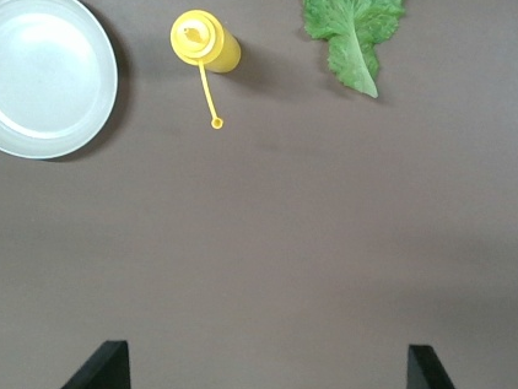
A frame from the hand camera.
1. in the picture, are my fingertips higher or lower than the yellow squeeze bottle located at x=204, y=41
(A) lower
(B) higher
(A)
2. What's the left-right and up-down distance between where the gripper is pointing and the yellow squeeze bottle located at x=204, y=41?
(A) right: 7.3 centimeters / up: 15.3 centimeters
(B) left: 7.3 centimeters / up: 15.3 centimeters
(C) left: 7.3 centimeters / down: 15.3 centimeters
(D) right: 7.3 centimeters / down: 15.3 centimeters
(B)
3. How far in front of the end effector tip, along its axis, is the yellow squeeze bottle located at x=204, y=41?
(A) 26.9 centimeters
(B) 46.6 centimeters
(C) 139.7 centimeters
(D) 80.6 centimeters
(A)
